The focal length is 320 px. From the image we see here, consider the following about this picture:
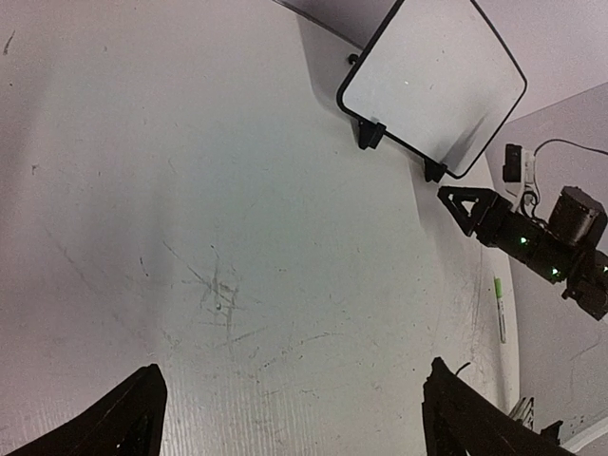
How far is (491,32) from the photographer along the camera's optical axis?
1.028ft

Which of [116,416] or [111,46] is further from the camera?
[111,46]

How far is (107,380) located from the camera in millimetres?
160

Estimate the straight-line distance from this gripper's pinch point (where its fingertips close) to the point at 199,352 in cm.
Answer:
13.3

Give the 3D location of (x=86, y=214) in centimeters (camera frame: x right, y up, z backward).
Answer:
(-13.3, 0.5, -17.8)

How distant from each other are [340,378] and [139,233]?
212 millimetres

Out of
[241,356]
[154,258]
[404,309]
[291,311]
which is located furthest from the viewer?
[404,309]

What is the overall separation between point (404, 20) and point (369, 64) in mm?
63

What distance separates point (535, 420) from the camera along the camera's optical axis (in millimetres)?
580

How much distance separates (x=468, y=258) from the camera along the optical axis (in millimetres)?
512

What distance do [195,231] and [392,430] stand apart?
0.297m

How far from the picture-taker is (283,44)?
0.343 meters

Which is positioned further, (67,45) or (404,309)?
(404,309)

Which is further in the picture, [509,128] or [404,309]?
[509,128]

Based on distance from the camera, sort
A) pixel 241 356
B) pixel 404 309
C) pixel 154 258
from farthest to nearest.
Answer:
pixel 404 309, pixel 241 356, pixel 154 258

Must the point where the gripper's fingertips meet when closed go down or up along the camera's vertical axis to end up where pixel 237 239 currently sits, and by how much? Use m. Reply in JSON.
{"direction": "up", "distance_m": 0.038}

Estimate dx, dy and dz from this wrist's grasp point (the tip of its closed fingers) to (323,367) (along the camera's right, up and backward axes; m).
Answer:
(0.024, -0.075, -0.169)

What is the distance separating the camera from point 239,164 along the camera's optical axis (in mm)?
262

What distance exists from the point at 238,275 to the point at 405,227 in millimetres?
244

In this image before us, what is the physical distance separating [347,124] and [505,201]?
22.1cm

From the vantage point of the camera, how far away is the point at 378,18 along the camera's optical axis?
44.4 cm

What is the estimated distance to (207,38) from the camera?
27.4 centimetres

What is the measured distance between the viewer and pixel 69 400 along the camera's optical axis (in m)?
0.142

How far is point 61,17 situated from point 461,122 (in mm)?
484

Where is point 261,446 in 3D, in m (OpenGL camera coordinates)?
(-0.026, -0.173, -0.208)

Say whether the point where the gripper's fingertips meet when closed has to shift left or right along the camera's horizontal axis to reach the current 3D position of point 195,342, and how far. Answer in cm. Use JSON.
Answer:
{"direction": "left", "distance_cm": 6.9}

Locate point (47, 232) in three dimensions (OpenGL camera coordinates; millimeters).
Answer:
(-152, -6, -159)
